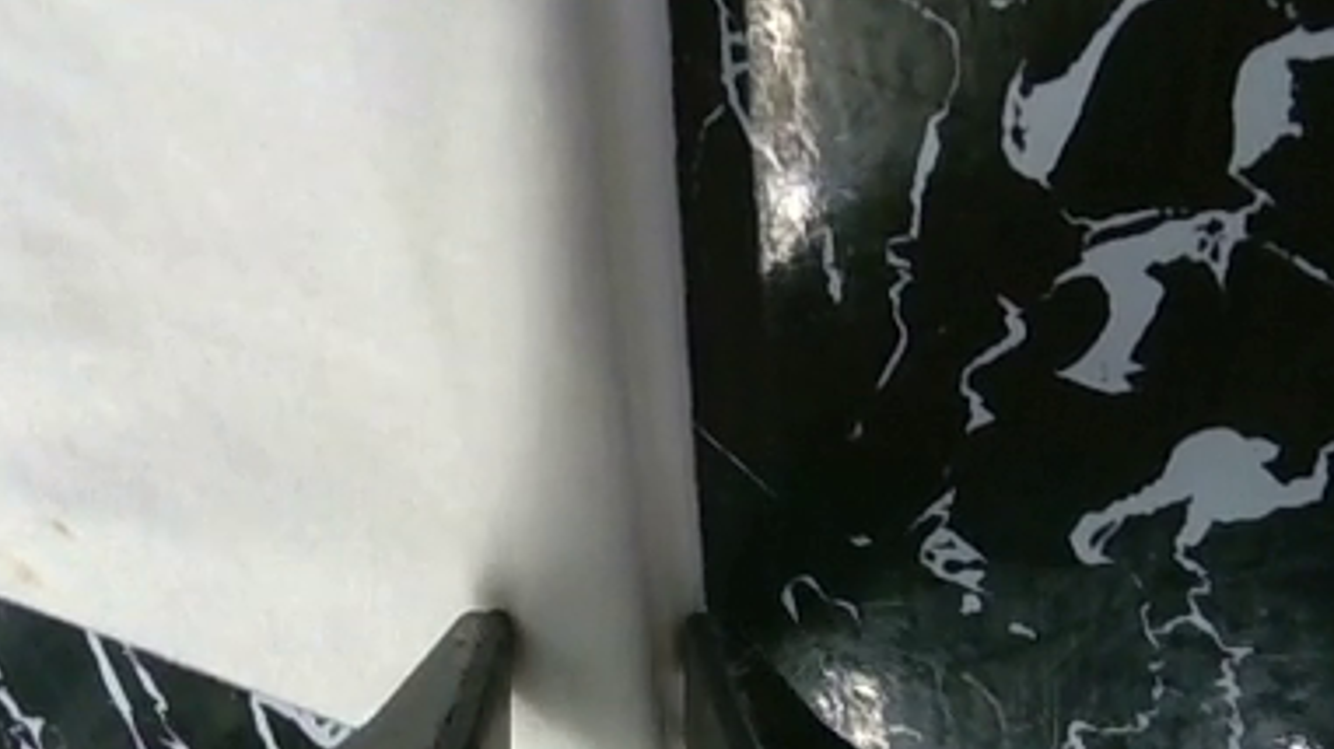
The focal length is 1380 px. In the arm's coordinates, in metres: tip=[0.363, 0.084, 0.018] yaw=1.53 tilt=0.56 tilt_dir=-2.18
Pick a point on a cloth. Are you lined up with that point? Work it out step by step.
Cloth: pixel (78, 127)
Spot straight below the gripper: (593, 644)
Error right in the image ≈ -0.058 m
Error up in the image ≈ 0.050 m
Image right, in the arm's axes = (cos(yaw), sin(yaw)) = (cos(1.53), sin(1.53)) = (0.041, 0.999)
Image up, in the arm's axes = (-sin(yaw), cos(yaw)) = (-0.999, 0.041)
Move = error right × image right + error up × image up = -0.058 × (0.041, 0.999) + 0.050 × (-0.999, 0.041) = (-0.052, -0.056) m
New position = tip + move = (0.363, 0.084) + (-0.052, -0.056) = (0.311, 0.028) m
Distance to move = √((-0.052)² + (-0.056)²) = 0.076 m
Lined up (within 0.02 m)? 0.076 ≥ 0.02, so no
